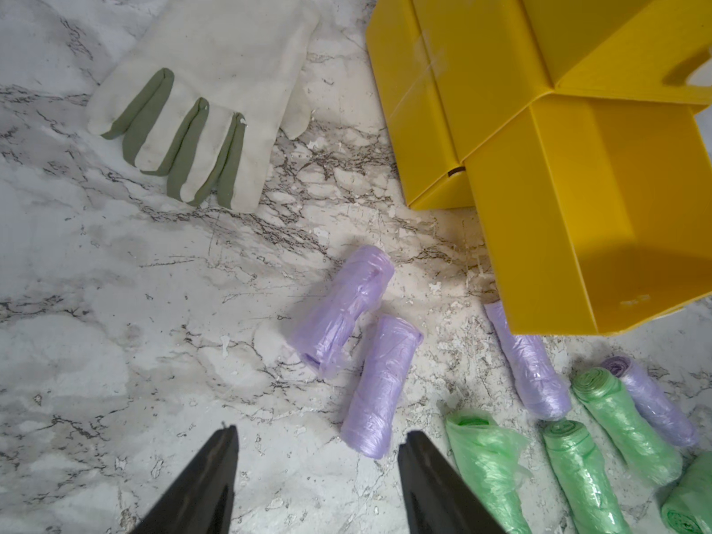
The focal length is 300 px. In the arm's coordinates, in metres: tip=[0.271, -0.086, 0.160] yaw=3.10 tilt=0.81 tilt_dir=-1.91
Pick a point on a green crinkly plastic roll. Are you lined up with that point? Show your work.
Green crinkly plastic roll: at (652, 457)
Going straight down, the gripper lands at: (262, 400)
Error right in the picture ≈ 0.360 m
Error up in the picture ≈ -0.055 m
Picture right, in the arm's axes = (cos(yaw), sin(yaw)) = (cos(3.10), sin(3.10)) = (-0.999, 0.042)
Picture up, in the arm's axes = (-sin(yaw), cos(yaw)) = (-0.042, -0.999)
Move = error right × picture right + error up × picture up = 0.360 × (-0.999, 0.042) + (-0.055) × (-0.042, -0.999) = (-0.357, 0.070) m
Goal = tip + move = (0.271, -0.086) + (-0.357, 0.070) = (-0.086, -0.016) m
Length of the move = √((-0.357)² + 0.070²) = 0.364 m
Lined up (within 0.02 m)? 0.364 ≥ 0.02, so no
